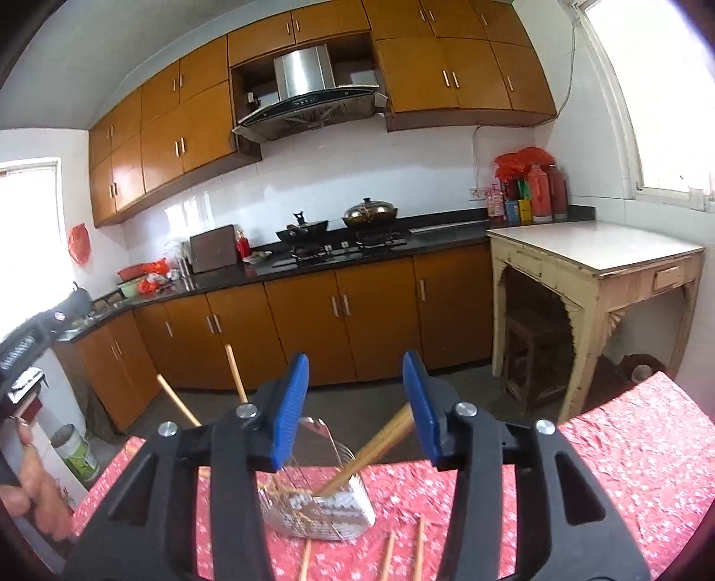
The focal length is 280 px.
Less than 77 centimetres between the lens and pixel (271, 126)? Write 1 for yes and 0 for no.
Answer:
0
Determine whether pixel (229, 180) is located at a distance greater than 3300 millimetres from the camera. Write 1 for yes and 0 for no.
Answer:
0
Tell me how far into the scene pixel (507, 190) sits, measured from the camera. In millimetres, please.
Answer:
about 1479 millimetres
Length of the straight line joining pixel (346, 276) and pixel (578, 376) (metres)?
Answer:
about 1.022 metres
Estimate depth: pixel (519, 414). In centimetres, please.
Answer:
about 99.0 centimetres
